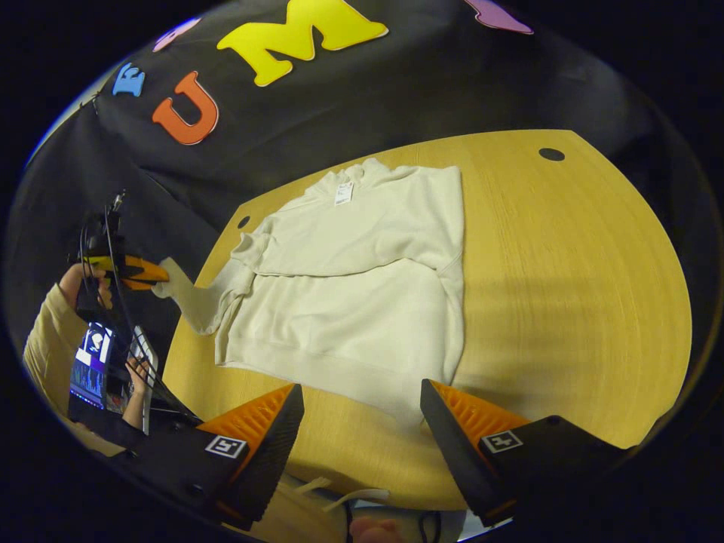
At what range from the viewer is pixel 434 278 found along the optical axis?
274 millimetres

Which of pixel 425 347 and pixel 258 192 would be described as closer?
pixel 425 347

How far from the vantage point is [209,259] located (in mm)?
692

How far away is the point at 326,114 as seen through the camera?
473 mm

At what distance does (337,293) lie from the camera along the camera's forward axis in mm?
342

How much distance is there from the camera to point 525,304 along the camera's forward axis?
21.6 cm

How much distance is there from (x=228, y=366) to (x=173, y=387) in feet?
0.99

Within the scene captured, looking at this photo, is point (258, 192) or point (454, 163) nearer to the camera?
point (454, 163)

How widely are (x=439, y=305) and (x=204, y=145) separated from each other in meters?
0.87

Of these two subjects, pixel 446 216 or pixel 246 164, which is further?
pixel 246 164

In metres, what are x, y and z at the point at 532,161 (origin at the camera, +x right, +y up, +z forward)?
(0.314, 0.235, 0.320)

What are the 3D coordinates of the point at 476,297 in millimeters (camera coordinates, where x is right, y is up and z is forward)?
(129, -33, 250)

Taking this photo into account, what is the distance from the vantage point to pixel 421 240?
0.978 feet

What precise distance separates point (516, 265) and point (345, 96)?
53.0cm

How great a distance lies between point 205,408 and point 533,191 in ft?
2.42

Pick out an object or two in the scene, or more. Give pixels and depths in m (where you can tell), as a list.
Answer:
- yellow table [571,286]
- cream sweatshirt [360,302]: 0.314 m

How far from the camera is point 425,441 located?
0.18 m

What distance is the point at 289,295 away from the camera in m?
0.39
